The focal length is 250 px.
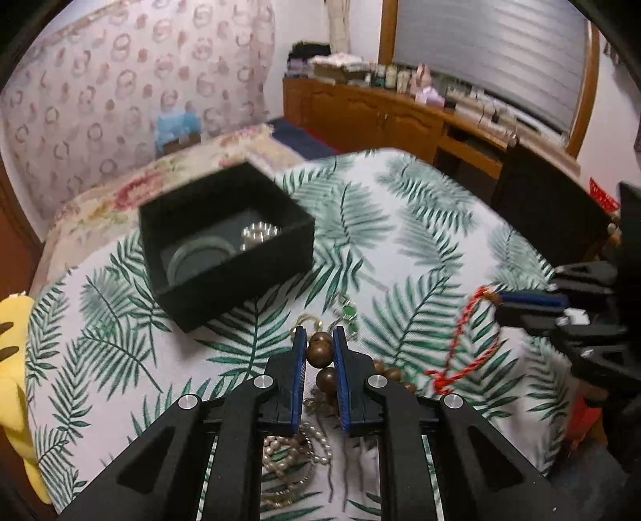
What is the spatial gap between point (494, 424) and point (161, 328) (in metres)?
0.288

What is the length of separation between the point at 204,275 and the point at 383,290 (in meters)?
0.146

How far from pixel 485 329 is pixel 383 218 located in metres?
0.166

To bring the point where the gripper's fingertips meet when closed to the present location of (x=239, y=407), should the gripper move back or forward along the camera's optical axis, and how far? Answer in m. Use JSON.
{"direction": "back", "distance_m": 0.064}

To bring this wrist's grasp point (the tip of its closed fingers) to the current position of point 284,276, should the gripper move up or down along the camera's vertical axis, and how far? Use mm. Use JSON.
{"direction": "up", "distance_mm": 32}

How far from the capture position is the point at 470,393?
0.499ft

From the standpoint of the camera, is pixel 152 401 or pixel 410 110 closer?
pixel 152 401

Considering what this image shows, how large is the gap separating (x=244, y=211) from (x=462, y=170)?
1552mm

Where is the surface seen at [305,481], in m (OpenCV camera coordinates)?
(-0.010, 0.132, 0.115)

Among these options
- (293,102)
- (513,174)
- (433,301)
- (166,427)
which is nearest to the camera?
(166,427)

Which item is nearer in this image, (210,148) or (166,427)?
(166,427)

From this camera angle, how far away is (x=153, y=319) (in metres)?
0.179

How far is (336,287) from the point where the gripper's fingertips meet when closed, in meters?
0.085

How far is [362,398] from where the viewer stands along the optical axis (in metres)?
0.075

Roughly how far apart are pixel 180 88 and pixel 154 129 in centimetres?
37.7

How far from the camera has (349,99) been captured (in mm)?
1333

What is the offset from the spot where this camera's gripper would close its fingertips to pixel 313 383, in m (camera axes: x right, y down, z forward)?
(-0.005, 0.042, 0.029)

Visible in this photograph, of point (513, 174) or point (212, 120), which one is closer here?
point (513, 174)

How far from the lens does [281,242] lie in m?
0.175

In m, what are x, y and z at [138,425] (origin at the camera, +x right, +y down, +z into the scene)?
(-0.138, 0.115, 0.121)

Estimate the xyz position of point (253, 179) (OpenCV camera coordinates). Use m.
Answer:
(-0.071, -0.099, 0.242)

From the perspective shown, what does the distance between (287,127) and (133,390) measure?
4.627ft

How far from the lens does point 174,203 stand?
8.33 inches

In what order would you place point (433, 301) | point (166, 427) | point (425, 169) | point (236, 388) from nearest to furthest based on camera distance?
point (166, 427), point (236, 388), point (433, 301), point (425, 169)

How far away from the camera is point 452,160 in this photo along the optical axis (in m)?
1.214

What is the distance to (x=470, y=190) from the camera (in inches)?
52.43

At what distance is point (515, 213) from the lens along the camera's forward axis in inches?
24.31
